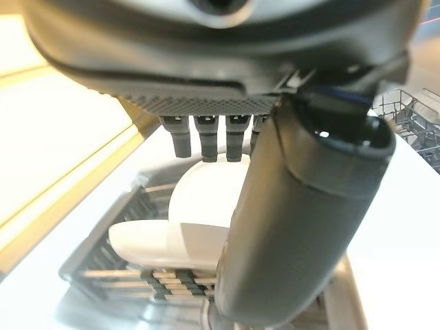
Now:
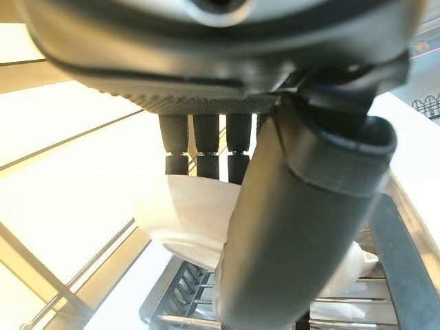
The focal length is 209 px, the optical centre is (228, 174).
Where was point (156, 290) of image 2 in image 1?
[80, 249]
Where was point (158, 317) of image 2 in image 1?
[81, 273]
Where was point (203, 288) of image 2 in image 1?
hidden
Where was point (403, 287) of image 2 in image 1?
hidden
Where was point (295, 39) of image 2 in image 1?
on the gripper
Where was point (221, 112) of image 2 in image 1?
on the gripper
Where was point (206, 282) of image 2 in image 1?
hidden
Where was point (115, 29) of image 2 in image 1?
on the gripper
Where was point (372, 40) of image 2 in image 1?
on the gripper
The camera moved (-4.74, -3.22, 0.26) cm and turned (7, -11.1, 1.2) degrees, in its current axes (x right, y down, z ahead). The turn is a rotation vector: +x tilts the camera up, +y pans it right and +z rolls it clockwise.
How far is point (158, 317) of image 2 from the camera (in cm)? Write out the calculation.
Match in image 1: (81, 273)
Lens distortion: small
With the camera's turn undone = (81, 273) rotated by (-7, 11.1, -1.2) degrees = (130, 296)
Shift in x = 130 - 158 = -28 px
Pixels from centre = 130 - 228 = -98 px
Depth = (focal length * move right - pixels from centre * move ahead) / shift = (209 * (-4.74) - (-98) * 0.26) / (-28) = (-990.66 - (-25.48)) / (-28) = -965.18 / (-28) = 34.5 cm
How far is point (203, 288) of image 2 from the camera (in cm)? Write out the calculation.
Match in image 1: hidden, so can't triangulate
Estimated depth: about 43.4 cm
